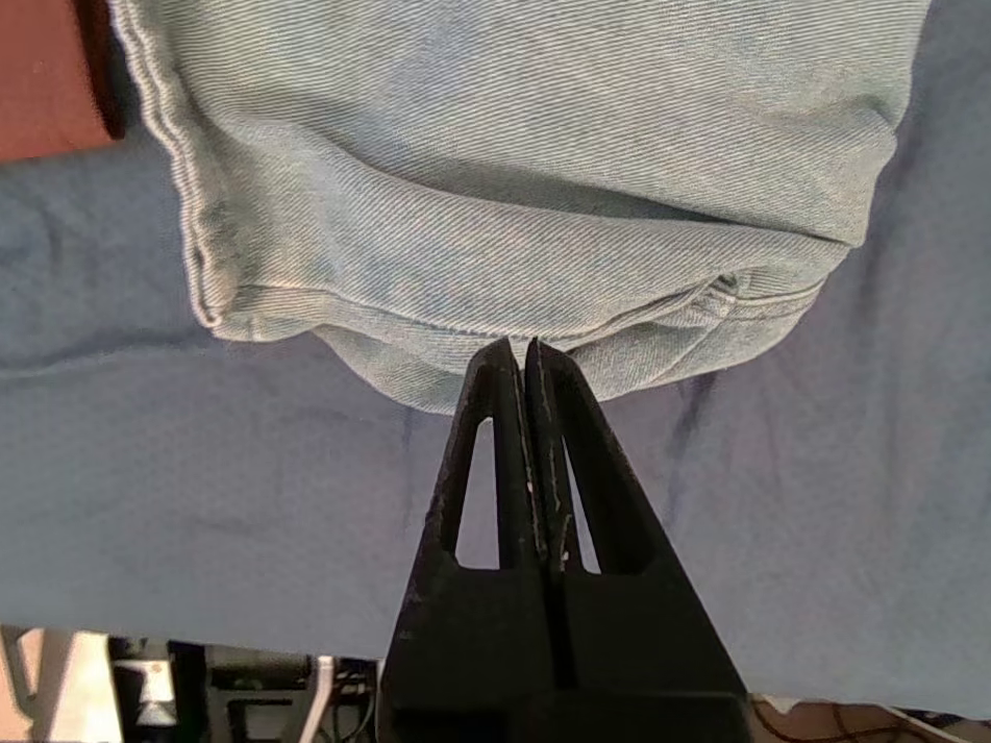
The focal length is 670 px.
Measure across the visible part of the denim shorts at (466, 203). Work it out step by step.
Physical span ≈ 22.2 cm
Edges: (180, 203), (870, 203)
Apparent span = 870 - 180 = 690 px
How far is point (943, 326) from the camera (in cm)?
29.9
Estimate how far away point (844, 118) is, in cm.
20.7
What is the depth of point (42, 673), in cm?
83.8
